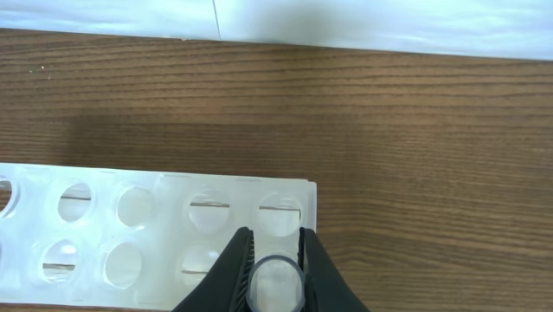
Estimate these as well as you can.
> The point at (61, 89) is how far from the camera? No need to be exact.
The point at (61, 89) sits about 0.24 m away.
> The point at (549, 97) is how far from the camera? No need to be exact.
The point at (549, 97) sits about 0.25 m away.
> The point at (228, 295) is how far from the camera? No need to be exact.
The point at (228, 295) sits about 0.06 m away.
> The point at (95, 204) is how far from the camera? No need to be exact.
The point at (95, 204) sits about 0.12 m away.
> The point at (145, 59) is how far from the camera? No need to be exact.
The point at (145, 59) sits about 0.25 m away.
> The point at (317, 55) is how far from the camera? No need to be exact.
The point at (317, 55) sits about 0.26 m away.
